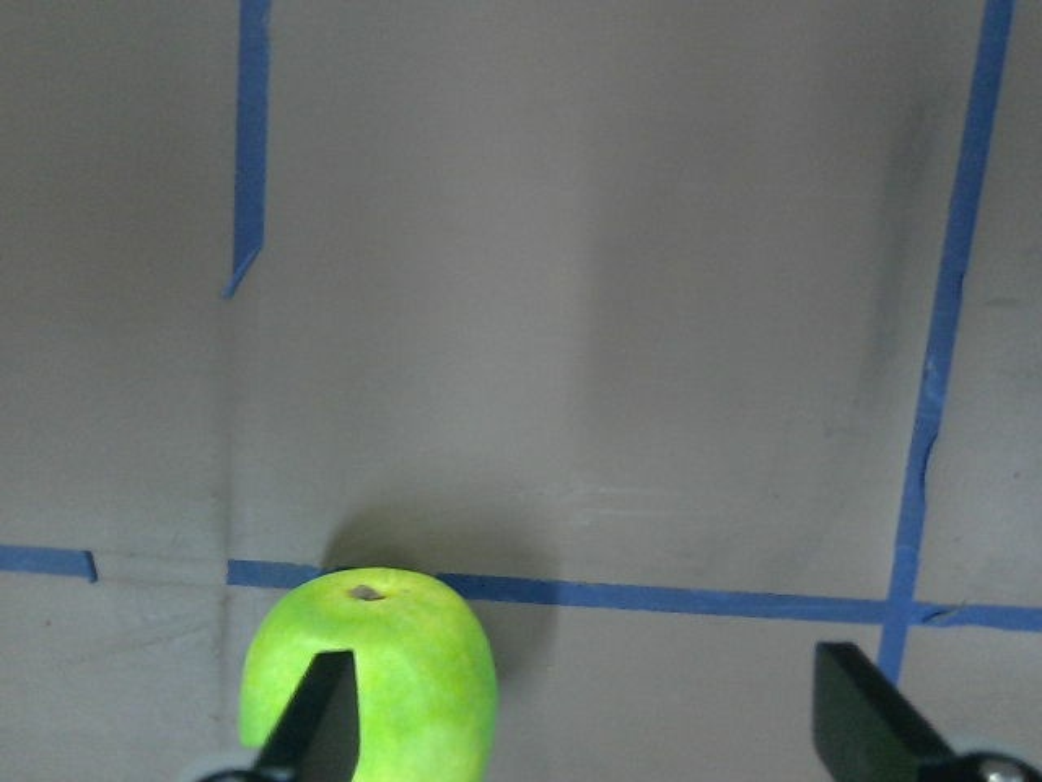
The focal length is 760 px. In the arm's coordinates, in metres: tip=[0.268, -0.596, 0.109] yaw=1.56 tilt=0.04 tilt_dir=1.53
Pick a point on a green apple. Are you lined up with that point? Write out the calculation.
Green apple: pixel (425, 672)
Where the gripper would land: (546, 515)
Error right in the picture ≈ -0.040 m
Error up in the picture ≈ -0.031 m
Picture right, in the arm's axes = (cos(yaw), sin(yaw)) = (cos(1.56), sin(1.56)) = (0.011, 1.000)
Picture up, in the arm's axes = (-sin(yaw), cos(yaw)) = (-1.000, 0.011)
Move = error right × picture right + error up × picture up = -0.040 × (0.011, 1.000) + (-0.031) × (-1.000, 0.011) = (0.031, -0.040) m
Target = tip + move = (0.268, -0.596) + (0.031, -0.040) = (0.299, -0.636) m
Distance to move = √(0.031² + (-0.040)²) = 0.051 m
Lined up (within 0.02 m)? 0.051 ≥ 0.02, so no
